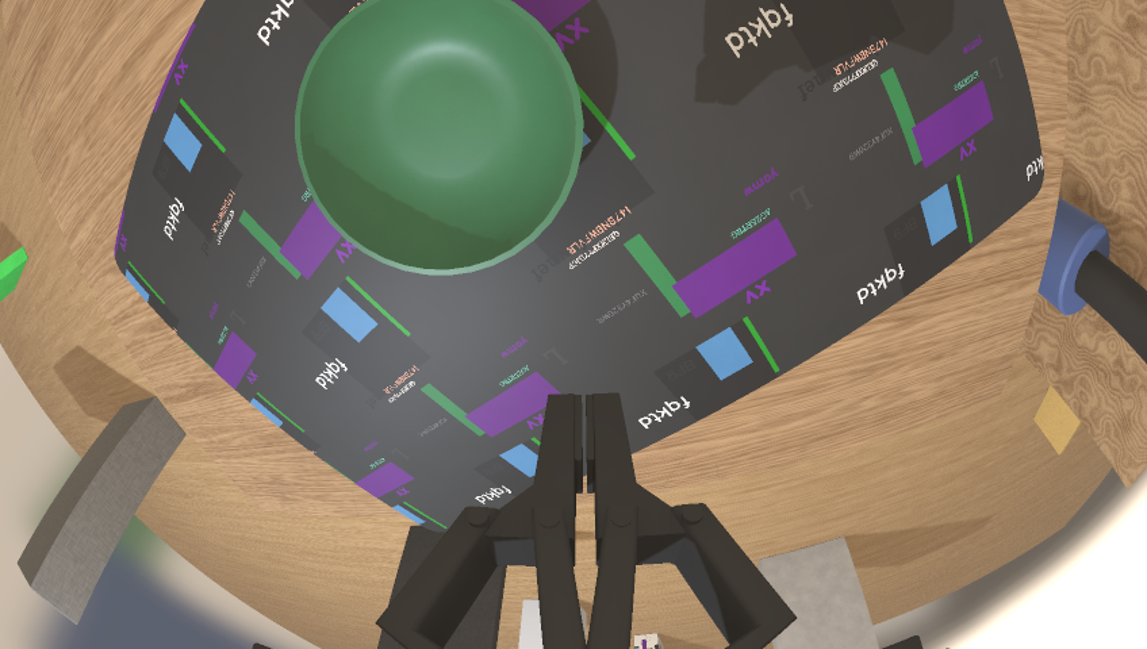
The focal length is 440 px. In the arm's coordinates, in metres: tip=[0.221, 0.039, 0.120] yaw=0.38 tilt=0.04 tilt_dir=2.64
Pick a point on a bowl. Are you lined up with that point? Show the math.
Bowl: pixel (438, 131)
Where the gripper would land: (586, 240)
Offset right in the picture ≈ -0.069 m
Offset up in the picture ≈ 0.061 m
Picture right, in the arm's axes = (cos(yaw), sin(yaw)) = (cos(0.38), sin(0.38)) = (0.929, 0.371)
Picture up, in the arm's axes = (-sin(yaw), cos(yaw)) = (-0.371, 0.929)
Move = offset right × picture right + offset up × picture up = -0.069 × (0.929, 0.371) + 0.061 × (-0.371, 0.929) = (-0.087, 0.031) m
Goal = tip + move = (0.221, 0.039) + (-0.087, 0.031) = (0.134, 0.070) m
Length of the move = √((-0.087)² + 0.031²) = 0.092 m
Lined up (within 0.02 m)? 0.092 ≥ 0.02, so no
